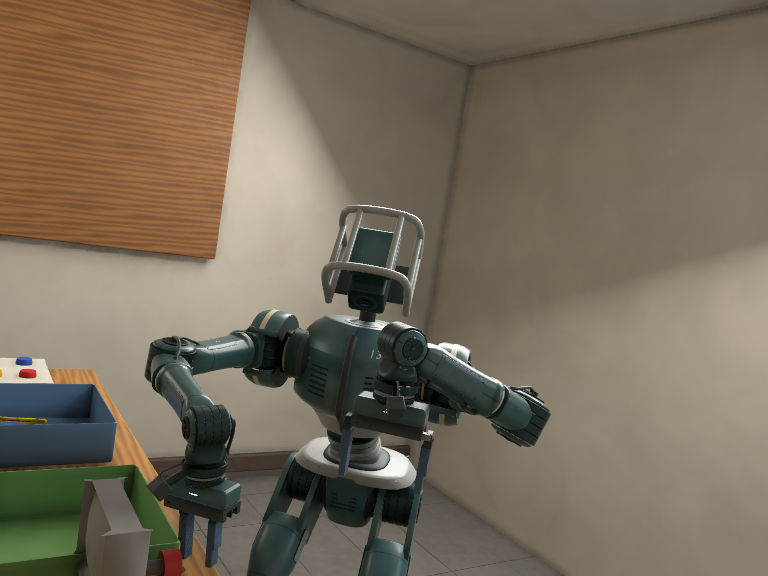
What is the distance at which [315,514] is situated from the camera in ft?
5.50

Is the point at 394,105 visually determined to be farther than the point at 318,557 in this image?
Yes

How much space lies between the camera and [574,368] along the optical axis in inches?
117.31

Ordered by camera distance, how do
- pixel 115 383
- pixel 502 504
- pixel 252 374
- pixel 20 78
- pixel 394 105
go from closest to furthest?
pixel 252 374 → pixel 20 78 → pixel 115 383 → pixel 502 504 → pixel 394 105

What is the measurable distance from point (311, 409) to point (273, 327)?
7.178 ft

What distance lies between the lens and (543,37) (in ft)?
10.23

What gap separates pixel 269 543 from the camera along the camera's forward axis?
61.39 inches

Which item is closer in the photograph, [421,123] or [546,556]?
[546,556]

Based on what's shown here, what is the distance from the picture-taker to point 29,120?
2.63 m

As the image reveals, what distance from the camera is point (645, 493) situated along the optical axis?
262.8cm

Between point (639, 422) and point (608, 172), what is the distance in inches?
42.75

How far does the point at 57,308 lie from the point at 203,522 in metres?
1.12

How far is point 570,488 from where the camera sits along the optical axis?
2939 millimetres

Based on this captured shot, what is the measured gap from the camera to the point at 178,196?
2.99m

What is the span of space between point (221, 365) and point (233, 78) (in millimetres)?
2040

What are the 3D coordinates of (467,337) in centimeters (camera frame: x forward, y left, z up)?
(361.3, -45.8, -27.1)

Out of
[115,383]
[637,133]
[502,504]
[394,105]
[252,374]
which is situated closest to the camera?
[252,374]

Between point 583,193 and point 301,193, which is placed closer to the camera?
point 583,193

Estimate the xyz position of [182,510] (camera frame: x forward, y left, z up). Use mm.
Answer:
(1018, 311, -344)

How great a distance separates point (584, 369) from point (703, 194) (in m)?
0.89

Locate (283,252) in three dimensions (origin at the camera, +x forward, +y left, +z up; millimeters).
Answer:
(3357, 512, 181)

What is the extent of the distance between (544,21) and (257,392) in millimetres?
2243

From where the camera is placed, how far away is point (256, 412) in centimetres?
341.5
